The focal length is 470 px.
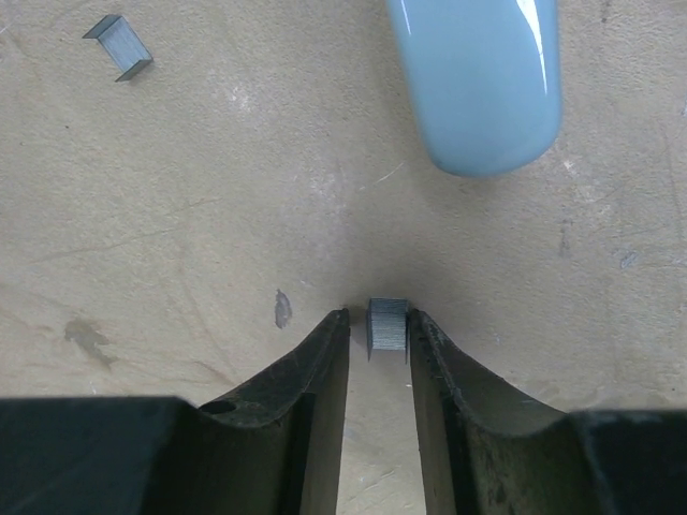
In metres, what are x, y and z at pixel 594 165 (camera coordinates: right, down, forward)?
(0.067, -0.025, 0.119)

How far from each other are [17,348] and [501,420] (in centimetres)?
19.0

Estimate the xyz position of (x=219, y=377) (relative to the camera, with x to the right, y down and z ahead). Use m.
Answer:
(-0.045, 0.044, 0.175)

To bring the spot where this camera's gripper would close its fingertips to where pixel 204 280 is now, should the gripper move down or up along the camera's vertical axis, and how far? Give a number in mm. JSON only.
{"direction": "up", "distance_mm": 21}

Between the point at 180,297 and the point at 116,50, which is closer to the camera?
the point at 116,50

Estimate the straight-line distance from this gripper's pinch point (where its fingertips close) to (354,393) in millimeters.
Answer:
29

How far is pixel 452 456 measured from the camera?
66 mm

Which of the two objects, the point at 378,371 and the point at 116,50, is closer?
the point at 116,50

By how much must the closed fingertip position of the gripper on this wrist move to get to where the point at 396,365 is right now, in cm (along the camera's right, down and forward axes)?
(0.8, 0.9, 1.1)

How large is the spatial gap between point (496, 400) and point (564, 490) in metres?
0.046

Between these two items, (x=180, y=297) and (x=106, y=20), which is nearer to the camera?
(x=106, y=20)

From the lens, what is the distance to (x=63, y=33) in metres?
0.131

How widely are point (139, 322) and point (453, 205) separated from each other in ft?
0.384

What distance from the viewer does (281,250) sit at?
14.7 centimetres

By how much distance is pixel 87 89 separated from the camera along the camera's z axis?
13.7 cm

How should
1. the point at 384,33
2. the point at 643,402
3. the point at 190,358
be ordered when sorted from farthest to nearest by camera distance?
1. the point at 190,358
2. the point at 643,402
3. the point at 384,33

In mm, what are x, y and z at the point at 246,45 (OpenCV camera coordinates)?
(-25, -55, 123)

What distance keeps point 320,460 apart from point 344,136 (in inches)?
3.24

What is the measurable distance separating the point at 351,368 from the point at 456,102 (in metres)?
0.105

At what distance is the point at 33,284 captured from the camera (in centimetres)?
17.2

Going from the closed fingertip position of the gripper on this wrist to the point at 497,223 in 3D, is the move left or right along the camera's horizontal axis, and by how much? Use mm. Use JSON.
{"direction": "right", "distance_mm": 34}

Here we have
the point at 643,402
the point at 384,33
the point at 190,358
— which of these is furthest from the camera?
the point at 190,358

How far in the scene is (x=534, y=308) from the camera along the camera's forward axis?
14.0cm

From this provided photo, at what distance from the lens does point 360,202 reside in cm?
13.6

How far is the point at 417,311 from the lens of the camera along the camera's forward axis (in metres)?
0.144

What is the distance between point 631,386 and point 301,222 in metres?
0.120

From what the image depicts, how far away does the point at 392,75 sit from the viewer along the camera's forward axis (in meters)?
0.120
